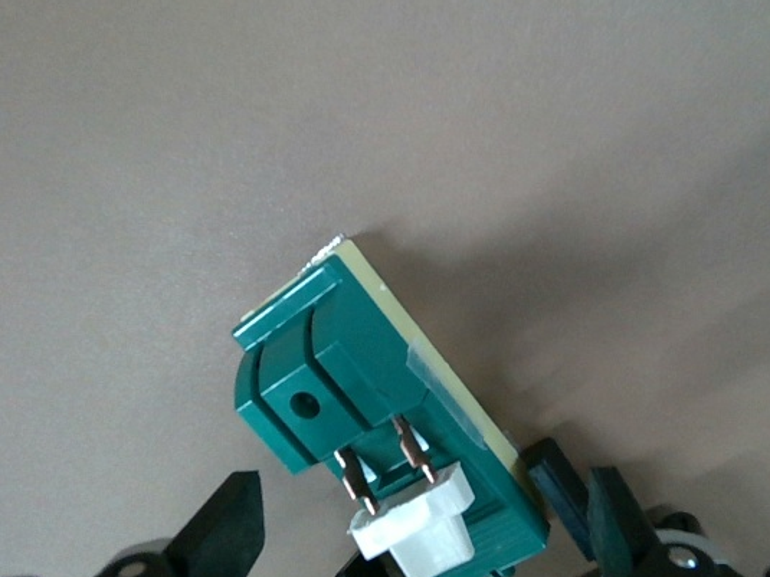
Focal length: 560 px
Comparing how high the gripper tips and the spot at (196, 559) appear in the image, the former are higher.
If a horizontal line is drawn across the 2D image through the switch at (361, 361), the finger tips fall below it.
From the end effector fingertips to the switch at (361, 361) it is 0.040 m.
